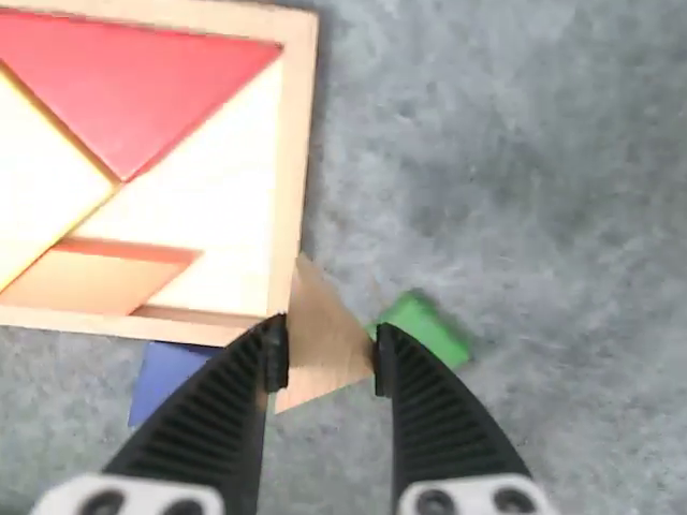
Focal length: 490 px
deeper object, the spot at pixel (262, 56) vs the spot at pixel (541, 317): spot at pixel (541, 317)
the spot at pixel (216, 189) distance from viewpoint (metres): 0.176
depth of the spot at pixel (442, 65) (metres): 0.162
